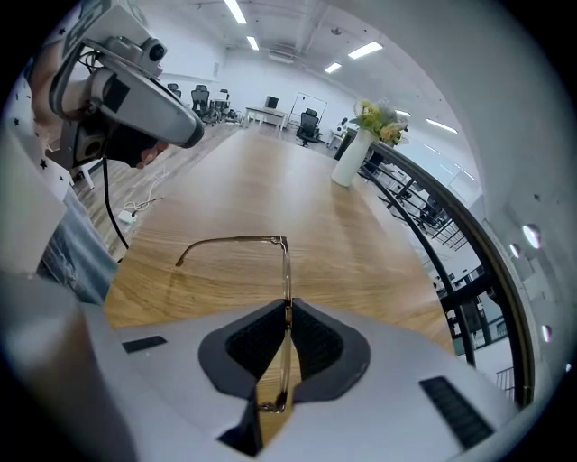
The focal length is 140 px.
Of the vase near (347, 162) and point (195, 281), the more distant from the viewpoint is the vase near (347, 162).
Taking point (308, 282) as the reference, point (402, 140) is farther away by 0.135 meters.
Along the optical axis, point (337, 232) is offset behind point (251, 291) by 0.147 meters.
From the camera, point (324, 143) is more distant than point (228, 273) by 4.456 meters.
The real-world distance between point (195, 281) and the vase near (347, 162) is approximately 0.601 meters.
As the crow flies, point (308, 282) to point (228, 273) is 0.124 meters.
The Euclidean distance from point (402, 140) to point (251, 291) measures 0.634 meters.
